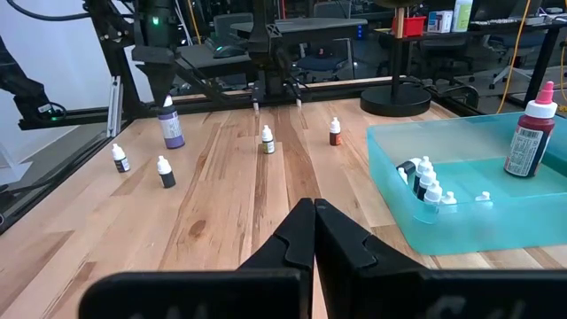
1. Tell me how much more distant the spot at [15, 49] is than the spot at [350, 162]. Roughly is fine.
The gap is 1414 millimeters.
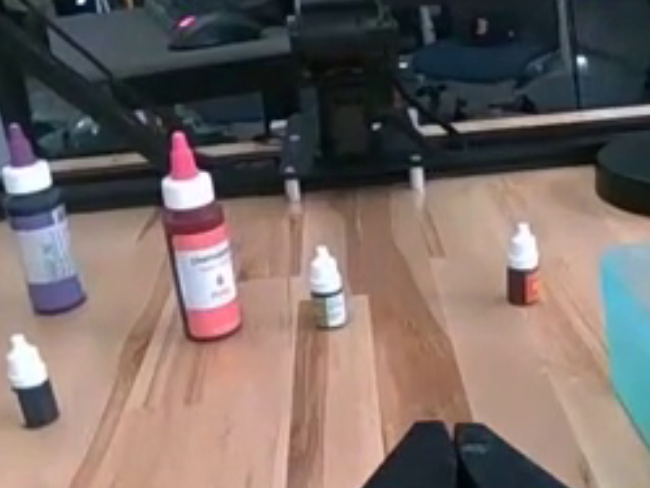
2. Tell me how much more distant the spot at [390, 157] is than the spot at [455, 447]. Roughly is fine.
The gap is 657 millimeters.
